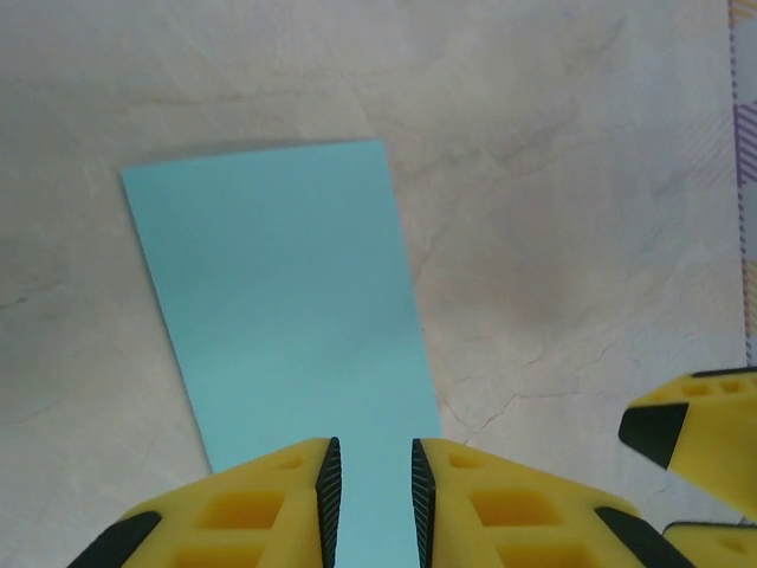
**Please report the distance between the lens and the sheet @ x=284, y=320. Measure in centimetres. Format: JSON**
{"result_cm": 15.5}

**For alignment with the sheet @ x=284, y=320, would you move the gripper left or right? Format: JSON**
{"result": "left"}

